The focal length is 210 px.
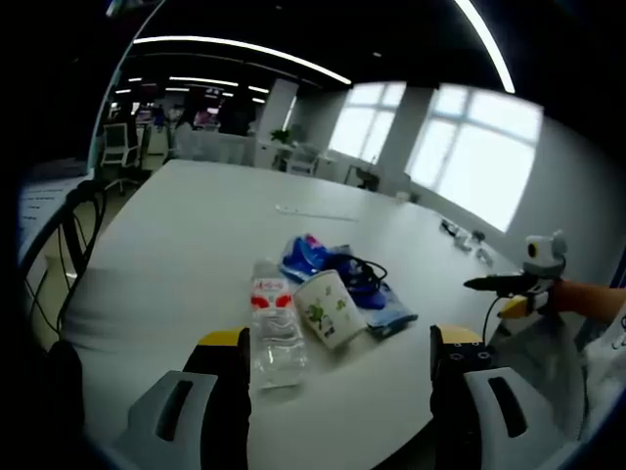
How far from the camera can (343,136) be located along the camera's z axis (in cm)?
399.8

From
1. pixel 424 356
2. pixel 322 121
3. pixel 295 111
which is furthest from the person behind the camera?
pixel 295 111

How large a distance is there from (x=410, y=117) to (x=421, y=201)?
139.6 cm

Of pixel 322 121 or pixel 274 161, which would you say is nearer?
pixel 274 161

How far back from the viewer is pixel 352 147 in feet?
12.46

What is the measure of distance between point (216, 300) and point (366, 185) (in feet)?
10.51

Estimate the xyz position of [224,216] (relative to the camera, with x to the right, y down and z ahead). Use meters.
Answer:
(-0.255, -0.057, 0.435)

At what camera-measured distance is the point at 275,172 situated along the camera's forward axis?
40.82 inches

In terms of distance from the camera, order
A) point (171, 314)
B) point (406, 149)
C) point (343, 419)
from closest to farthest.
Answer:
1. point (343, 419)
2. point (171, 314)
3. point (406, 149)

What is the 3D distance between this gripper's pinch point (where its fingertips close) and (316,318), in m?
0.11

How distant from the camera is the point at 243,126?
2.14 m

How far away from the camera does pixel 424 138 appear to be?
2615 millimetres

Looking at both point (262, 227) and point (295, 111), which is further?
point (295, 111)

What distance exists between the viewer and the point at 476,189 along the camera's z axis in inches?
81.21

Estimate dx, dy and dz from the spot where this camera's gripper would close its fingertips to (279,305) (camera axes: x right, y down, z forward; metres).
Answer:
(-0.053, 0.015, 0.075)

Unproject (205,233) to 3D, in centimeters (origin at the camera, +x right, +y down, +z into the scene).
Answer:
(-25.1, -1.5, 35.2)

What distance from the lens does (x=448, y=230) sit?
1240 millimetres

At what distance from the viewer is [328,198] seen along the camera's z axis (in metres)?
0.89

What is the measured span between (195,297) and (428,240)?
881 millimetres

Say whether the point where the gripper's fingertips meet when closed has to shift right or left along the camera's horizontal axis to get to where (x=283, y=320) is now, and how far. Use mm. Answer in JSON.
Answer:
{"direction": "left", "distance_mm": 46}

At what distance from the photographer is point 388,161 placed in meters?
3.13

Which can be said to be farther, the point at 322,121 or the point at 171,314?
the point at 322,121

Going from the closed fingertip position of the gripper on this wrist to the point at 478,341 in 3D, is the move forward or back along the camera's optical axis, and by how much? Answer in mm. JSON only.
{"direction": "back", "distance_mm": 54}

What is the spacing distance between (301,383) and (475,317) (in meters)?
0.44

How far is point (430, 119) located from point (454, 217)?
152.2cm

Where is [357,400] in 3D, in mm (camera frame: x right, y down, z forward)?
(26, 172, 174)

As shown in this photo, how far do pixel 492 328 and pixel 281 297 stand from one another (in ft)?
1.64
